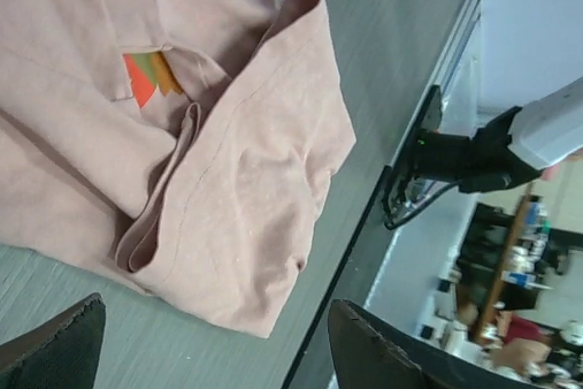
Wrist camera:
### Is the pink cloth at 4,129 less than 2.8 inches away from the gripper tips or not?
No

